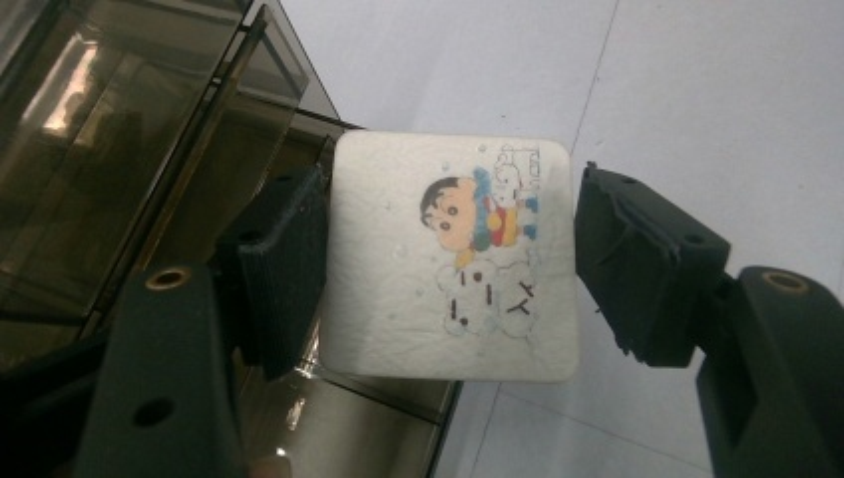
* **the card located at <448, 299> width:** 2 inches
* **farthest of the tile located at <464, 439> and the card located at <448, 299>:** the tile
